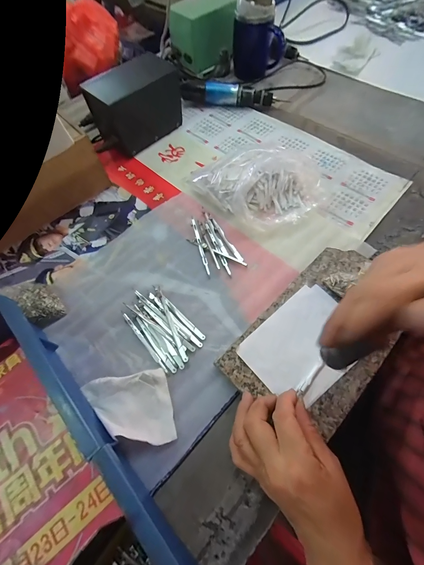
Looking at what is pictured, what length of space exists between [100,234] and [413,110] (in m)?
0.679

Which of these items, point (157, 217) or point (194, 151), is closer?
point (157, 217)

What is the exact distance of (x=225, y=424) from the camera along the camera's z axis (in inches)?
10.99

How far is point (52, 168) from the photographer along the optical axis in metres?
0.382

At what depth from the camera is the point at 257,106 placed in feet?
1.803

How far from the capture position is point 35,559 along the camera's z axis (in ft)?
0.770

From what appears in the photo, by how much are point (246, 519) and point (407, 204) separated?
49.5 centimetres

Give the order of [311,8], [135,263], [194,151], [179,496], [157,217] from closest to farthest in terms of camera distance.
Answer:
[179,496]
[135,263]
[157,217]
[194,151]
[311,8]

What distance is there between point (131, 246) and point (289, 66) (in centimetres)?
63.2

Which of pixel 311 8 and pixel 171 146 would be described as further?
pixel 311 8

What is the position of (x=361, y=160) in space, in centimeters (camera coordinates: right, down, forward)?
(27.8, -22.8, 46.0)

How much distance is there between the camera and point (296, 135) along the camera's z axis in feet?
1.645

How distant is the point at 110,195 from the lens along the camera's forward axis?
459 mm

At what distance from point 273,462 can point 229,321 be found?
6.42 inches

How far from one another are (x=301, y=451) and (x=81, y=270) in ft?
1.198

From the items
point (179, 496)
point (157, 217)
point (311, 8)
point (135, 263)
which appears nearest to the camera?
point (179, 496)

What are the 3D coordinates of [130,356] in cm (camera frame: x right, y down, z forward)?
(-10.7, 9.7, 32.4)

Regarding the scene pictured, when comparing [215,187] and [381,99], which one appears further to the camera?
[381,99]

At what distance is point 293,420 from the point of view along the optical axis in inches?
8.57

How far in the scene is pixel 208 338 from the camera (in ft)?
1.073

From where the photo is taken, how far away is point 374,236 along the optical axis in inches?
15.22

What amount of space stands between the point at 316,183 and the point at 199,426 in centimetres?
39.3

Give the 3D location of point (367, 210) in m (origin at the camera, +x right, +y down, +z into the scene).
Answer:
(0.258, -0.118, 0.408)
